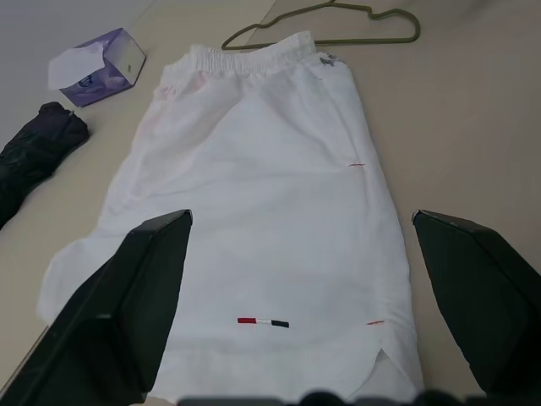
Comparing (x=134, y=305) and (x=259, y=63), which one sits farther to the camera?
(x=259, y=63)

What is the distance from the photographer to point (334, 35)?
391 millimetres

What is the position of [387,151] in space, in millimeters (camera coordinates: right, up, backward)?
(92, 41, -260)

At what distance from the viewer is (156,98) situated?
0.39 meters

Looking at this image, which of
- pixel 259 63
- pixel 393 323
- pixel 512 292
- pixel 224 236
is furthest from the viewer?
pixel 259 63

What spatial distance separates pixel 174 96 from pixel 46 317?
0.791 ft

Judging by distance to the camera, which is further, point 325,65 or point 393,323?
point 325,65

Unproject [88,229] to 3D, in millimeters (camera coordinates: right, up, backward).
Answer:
(-197, -28, -361)

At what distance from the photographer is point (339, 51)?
0.37m

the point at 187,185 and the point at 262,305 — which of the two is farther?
the point at 187,185

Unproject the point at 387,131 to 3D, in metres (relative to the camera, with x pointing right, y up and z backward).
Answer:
(0.096, 0.059, -0.272)

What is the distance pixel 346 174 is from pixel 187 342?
0.538ft

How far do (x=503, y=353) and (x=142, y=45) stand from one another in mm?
711

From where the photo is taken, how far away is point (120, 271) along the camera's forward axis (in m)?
0.07

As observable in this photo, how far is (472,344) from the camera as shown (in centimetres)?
7.5

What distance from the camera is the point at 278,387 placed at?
7.41 inches

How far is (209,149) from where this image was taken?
1.064 ft

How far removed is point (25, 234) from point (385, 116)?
0.43 meters

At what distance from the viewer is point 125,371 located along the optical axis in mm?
67

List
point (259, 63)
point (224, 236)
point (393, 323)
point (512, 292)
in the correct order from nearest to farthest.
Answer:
point (512, 292) < point (393, 323) < point (224, 236) < point (259, 63)

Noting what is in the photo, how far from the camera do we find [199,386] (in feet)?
0.68

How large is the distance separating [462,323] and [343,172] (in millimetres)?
180

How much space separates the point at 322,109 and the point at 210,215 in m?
0.13
